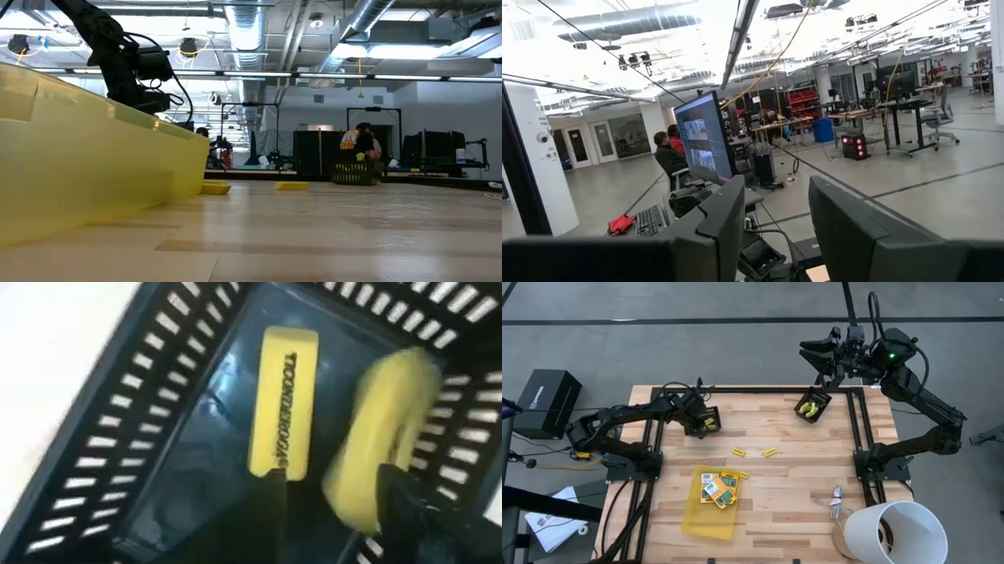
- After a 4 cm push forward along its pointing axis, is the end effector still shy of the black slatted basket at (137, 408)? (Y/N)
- N
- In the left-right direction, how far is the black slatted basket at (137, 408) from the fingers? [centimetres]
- 6.5 cm left
